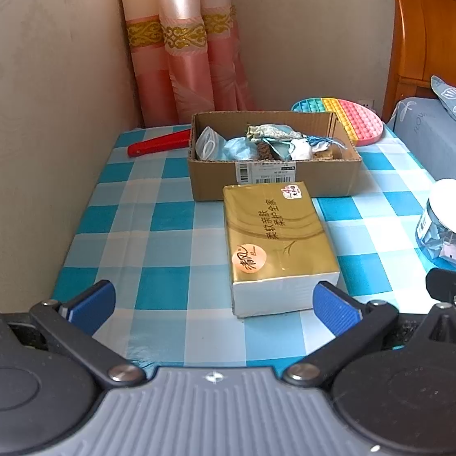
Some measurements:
Planning a pinch grasp on the gold tissue pack located at [277, 242]: how wide is it?
1. 0.096 m
2. 0.068 m
3. 0.034 m
4. 0.048 m
=> 1.
depth from camera for the blue checked table located at [144, 231]
1. 0.204 m
2. 0.382 m
3. 0.717 m
4. 1.346 m
=> 2.
What is the true 3D distance from the white lid located at [455, 223] to the blue checked table located at [144, 231]?
1. 0.210 m
2. 0.376 m
3. 0.673 m
4. 0.117 m
=> 2.
Give me the depth of the white lid located at [455, 223].
1. 0.255 m
2. 0.128 m
=> 1.
